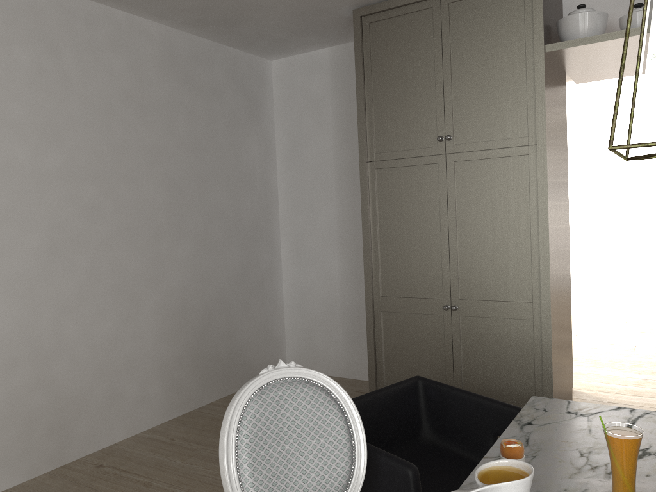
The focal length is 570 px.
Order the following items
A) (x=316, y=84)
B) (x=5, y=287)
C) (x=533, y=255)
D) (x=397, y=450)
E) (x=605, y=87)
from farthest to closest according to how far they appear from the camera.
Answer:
(x=605, y=87)
(x=316, y=84)
(x=533, y=255)
(x=5, y=287)
(x=397, y=450)

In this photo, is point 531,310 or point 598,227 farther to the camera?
point 598,227

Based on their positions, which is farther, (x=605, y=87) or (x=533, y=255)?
(x=605, y=87)

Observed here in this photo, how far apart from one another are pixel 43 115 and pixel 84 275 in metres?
0.82

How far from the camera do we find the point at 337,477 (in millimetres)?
1344

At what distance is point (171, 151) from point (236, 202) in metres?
0.64

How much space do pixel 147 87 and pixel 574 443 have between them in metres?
2.89

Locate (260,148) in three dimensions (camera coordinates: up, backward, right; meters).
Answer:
(0.72, -4.17, -0.50)

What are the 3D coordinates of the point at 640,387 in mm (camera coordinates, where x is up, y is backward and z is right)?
(-901, -3622, 1991)

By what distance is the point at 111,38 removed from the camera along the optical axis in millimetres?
3104

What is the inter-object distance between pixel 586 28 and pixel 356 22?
124 cm

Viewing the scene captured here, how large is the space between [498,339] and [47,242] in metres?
2.34

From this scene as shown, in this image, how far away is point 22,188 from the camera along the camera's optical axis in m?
2.68

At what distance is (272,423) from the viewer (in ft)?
4.34

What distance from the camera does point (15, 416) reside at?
2.63 metres

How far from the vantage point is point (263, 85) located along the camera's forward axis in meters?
4.21

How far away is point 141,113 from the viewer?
10.7ft

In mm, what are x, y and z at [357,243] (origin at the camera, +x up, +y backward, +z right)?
(20, -4007, 206)

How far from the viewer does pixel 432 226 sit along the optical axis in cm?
316

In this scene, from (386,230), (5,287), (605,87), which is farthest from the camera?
(605,87)

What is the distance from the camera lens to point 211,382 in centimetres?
372

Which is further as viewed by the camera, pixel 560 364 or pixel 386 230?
pixel 386 230

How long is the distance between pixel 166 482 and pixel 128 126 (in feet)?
6.19
